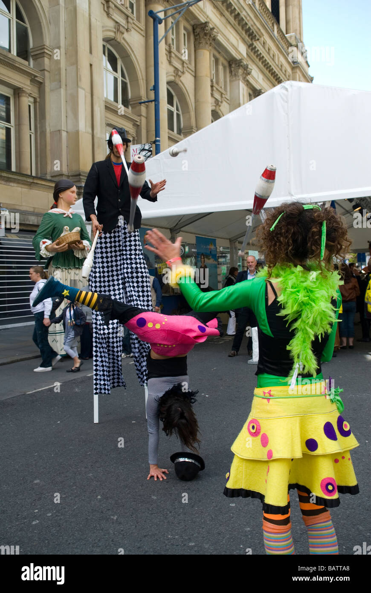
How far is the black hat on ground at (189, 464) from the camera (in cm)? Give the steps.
Opposite edges: (170, 461), (204, 461)
Actual span ≈ 23.2 cm
Apparent span = 204 − 170 = 34 px
Focal length ≈ 480 px
Distance from the camera = focal length × actual span / apparent span = 480 × 23.2 / 34 = 327.5 cm
